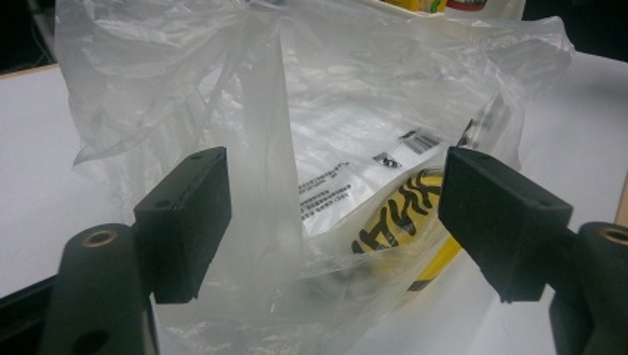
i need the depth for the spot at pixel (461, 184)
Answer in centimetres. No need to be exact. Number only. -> 10
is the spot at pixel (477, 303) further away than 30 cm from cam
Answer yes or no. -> No
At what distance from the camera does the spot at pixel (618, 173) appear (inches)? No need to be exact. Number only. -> 12
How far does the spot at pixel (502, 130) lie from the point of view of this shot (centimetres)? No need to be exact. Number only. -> 23
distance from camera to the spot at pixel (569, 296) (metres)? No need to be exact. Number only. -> 0.07
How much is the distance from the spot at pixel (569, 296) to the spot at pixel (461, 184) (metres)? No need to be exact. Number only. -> 0.04
